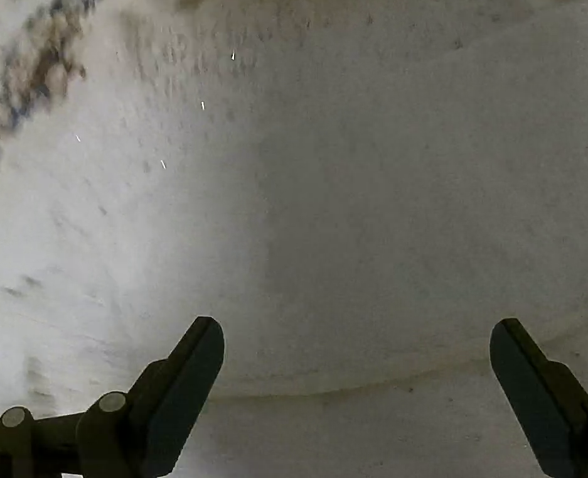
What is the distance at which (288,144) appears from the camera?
0.17 metres

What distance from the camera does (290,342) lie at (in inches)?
6.04

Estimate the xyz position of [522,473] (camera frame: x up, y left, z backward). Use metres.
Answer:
(-0.099, -0.087, -0.115)

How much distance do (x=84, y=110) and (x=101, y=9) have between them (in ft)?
0.33

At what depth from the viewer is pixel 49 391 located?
0.21m

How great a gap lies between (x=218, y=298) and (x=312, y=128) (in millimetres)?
86

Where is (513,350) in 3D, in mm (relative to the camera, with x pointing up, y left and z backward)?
(-30, -55, -85)

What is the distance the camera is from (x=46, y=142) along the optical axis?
24.5 centimetres

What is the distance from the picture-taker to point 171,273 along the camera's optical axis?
0.18 meters

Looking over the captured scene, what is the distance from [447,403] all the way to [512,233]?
7.1 cm

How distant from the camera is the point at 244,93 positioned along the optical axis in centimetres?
18.3

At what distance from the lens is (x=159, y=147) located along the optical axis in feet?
0.64

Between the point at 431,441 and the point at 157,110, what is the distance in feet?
0.69

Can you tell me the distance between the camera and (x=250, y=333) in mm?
161

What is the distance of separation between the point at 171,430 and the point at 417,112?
148 mm

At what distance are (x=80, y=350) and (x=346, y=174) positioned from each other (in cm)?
18.2

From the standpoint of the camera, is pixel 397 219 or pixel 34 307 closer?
pixel 397 219

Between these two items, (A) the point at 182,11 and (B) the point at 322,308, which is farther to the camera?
(A) the point at 182,11

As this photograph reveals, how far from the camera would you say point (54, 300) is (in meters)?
0.21

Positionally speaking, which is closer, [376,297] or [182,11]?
[376,297]

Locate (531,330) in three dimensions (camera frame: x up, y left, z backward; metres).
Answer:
(-0.037, -0.088, -0.124)
